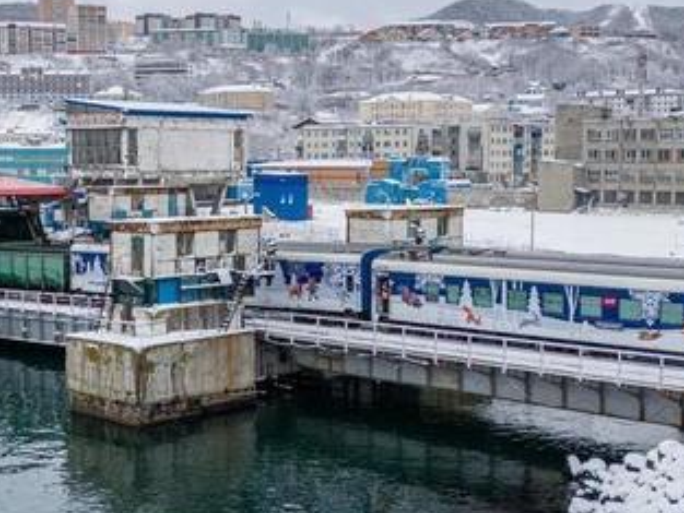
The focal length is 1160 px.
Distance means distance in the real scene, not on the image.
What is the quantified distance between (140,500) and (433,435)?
13.4 m

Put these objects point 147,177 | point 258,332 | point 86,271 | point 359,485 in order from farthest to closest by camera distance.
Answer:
point 147,177 > point 86,271 > point 258,332 > point 359,485

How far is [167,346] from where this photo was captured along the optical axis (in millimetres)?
47932

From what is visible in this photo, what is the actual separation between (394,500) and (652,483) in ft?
27.3

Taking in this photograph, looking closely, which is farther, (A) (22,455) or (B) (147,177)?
(B) (147,177)

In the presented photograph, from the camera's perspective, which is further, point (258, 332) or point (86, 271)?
point (86, 271)

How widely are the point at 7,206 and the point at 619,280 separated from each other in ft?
138

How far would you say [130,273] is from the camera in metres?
48.6

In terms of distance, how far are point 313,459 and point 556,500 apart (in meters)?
9.41

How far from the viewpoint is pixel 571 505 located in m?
36.3

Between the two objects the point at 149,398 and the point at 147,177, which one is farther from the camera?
the point at 147,177

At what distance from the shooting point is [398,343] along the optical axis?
47.6 meters

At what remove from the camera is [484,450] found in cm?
4515

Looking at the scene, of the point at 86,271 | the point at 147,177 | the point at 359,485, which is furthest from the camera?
the point at 147,177

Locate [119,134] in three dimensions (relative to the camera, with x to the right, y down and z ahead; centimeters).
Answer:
(-1512, -829, 7740)

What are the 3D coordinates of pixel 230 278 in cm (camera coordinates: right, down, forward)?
(-504, 100, 5199)

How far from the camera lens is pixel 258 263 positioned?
54.1 metres

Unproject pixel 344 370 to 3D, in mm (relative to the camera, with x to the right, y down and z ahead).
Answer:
(30, 4868, 50100)

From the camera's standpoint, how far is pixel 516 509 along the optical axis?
38364mm

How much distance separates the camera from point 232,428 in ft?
157

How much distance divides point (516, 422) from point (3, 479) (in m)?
21.1

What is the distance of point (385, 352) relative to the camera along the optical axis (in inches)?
1900

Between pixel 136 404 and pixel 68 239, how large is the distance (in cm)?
2763
